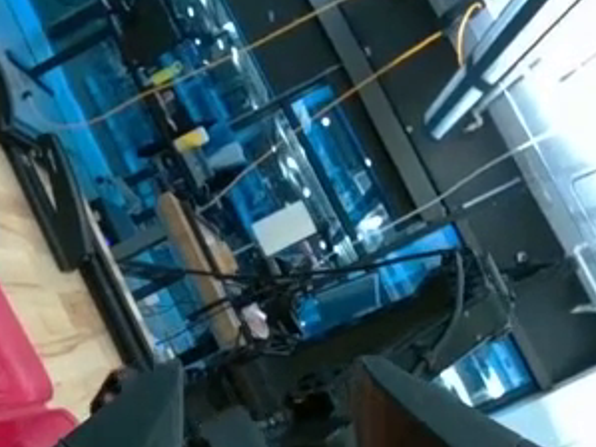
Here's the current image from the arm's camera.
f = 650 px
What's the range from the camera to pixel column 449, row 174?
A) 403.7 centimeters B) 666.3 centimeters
A
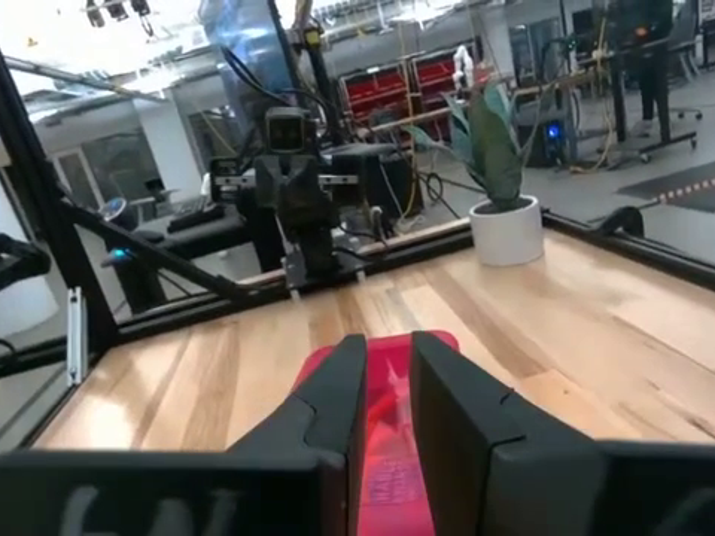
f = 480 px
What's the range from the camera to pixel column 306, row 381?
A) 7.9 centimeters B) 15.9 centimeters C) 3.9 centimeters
A
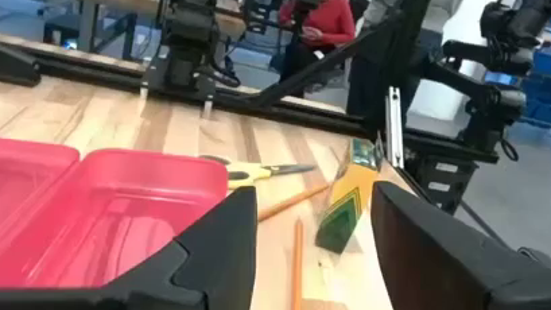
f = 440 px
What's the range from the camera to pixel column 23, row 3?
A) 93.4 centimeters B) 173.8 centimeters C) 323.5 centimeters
C
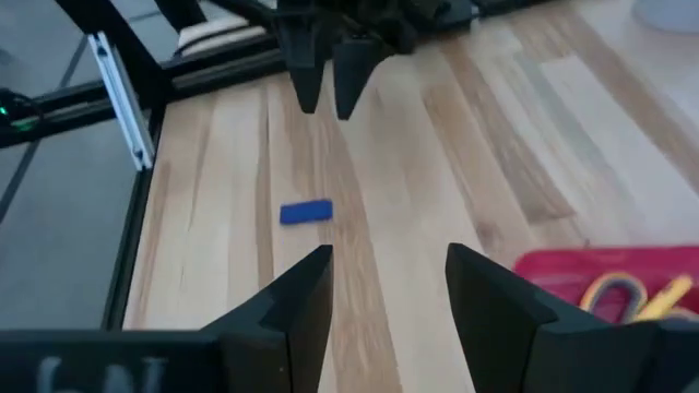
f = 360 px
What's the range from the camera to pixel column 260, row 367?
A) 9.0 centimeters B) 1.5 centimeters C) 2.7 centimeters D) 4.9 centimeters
D
